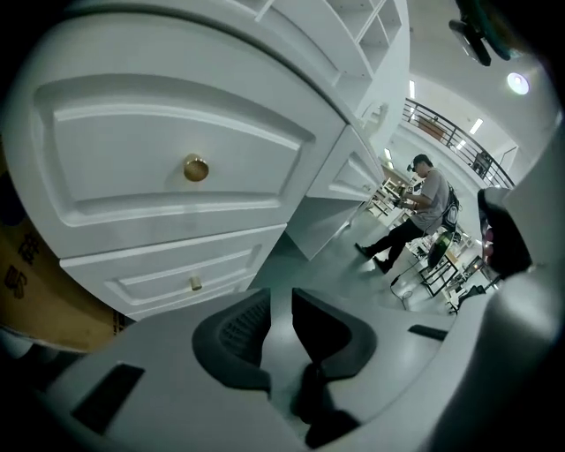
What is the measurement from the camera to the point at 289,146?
0.521 ft

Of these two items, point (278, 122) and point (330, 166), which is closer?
point (278, 122)

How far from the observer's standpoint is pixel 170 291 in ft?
0.66

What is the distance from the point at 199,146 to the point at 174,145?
0.02 meters

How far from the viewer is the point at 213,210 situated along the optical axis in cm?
16.1

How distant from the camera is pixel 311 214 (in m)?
0.99

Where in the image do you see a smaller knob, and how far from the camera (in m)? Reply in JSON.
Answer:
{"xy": [195, 283], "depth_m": 0.212}

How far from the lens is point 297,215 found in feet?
3.56

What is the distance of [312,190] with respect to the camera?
10.16 inches

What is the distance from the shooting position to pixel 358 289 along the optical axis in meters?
1.07

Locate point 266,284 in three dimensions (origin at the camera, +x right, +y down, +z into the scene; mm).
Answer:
(-92, 364, 769)

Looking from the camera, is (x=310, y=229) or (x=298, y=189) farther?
(x=310, y=229)

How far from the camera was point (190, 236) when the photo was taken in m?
0.16

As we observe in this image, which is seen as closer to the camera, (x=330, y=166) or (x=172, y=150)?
(x=172, y=150)

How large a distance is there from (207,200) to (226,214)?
0.03m

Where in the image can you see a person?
(415,213)

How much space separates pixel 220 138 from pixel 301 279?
950 mm

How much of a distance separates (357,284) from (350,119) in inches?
53.08

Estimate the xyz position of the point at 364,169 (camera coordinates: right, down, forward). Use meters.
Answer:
(0.240, -0.162, 0.335)

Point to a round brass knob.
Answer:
(197, 167)
